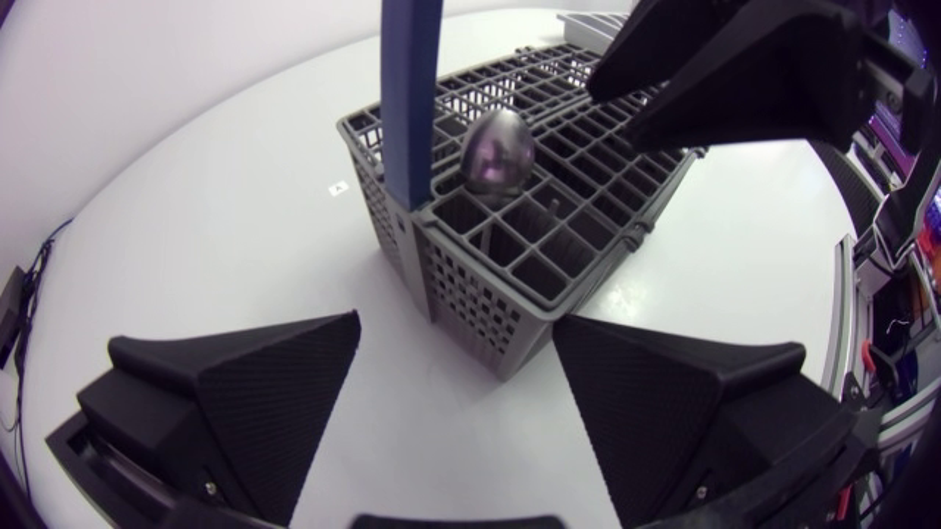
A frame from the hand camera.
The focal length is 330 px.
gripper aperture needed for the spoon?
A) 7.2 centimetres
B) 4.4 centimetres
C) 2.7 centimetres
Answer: C
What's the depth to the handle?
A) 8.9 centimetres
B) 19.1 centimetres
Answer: A
